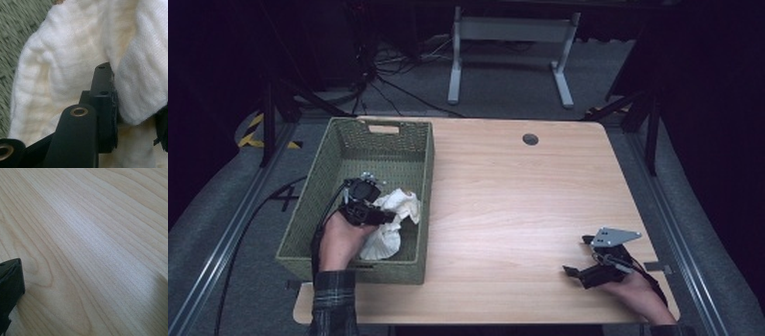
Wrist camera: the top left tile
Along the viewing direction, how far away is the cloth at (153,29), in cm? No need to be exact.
Roughly 7 cm.
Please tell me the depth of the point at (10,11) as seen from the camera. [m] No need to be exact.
Looks like 0.17 m.
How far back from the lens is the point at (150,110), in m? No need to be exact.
Around 0.08 m.
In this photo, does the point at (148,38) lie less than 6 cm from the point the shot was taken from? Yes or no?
no
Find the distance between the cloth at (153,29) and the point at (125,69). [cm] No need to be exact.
Roughly 2 cm.
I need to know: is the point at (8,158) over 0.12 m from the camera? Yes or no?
no
